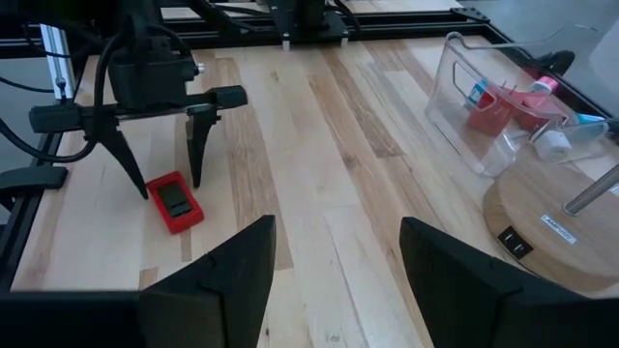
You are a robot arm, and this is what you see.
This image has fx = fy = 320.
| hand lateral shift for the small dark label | 18.9cm to the right. |
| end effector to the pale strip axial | 17.4cm. |
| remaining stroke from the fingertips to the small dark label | 17.1cm. |
